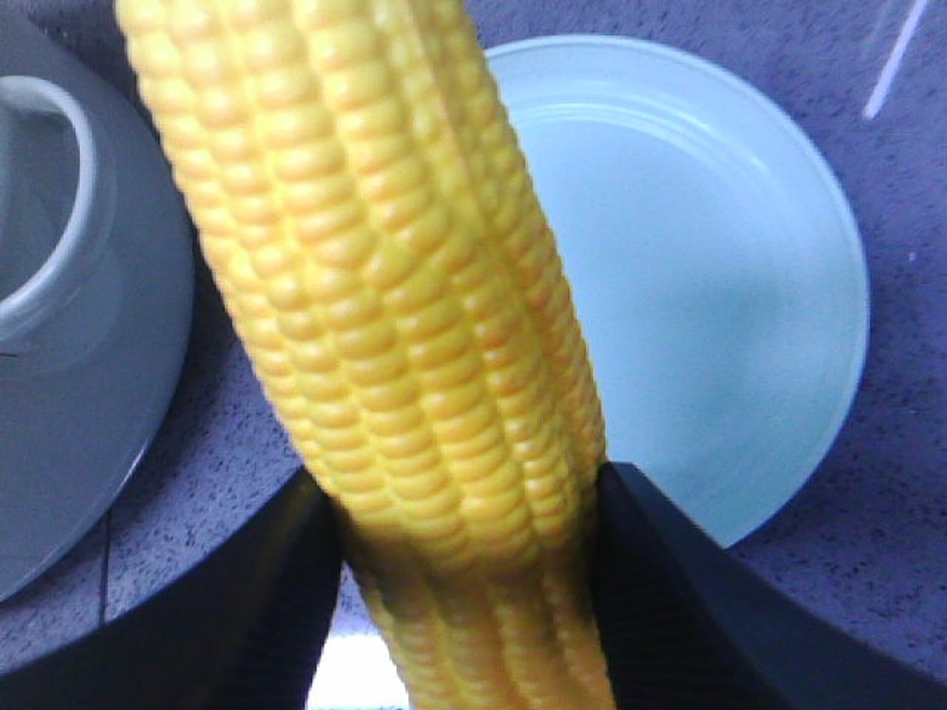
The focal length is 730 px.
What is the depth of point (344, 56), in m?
0.076
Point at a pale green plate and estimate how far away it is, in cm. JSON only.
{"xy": [712, 295], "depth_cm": 25.7}
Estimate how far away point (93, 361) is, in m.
0.239
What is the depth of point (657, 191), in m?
0.269
